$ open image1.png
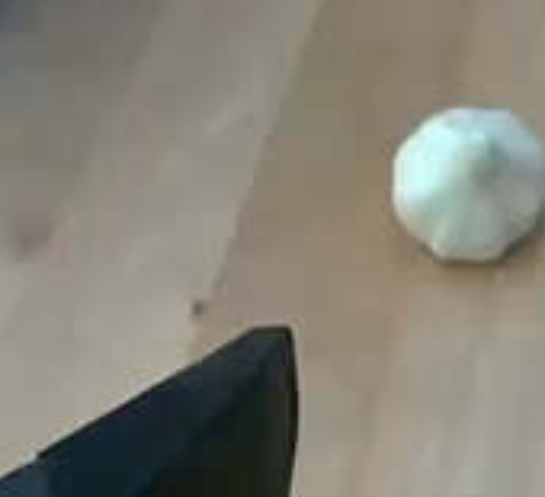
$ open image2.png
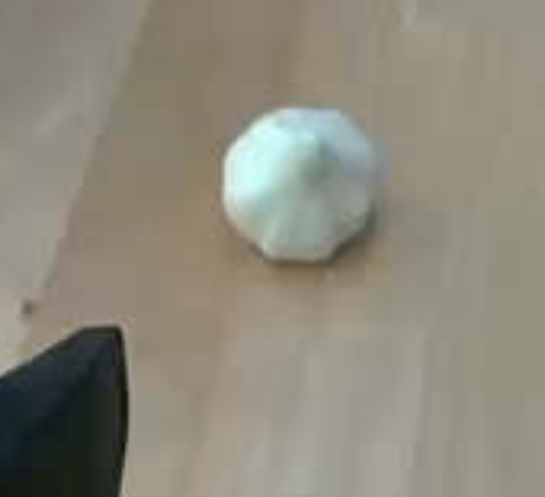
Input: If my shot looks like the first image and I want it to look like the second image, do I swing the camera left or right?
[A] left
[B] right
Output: B
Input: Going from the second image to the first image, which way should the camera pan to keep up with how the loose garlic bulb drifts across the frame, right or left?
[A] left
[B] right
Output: B
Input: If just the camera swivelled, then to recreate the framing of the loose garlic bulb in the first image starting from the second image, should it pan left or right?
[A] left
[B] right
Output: A
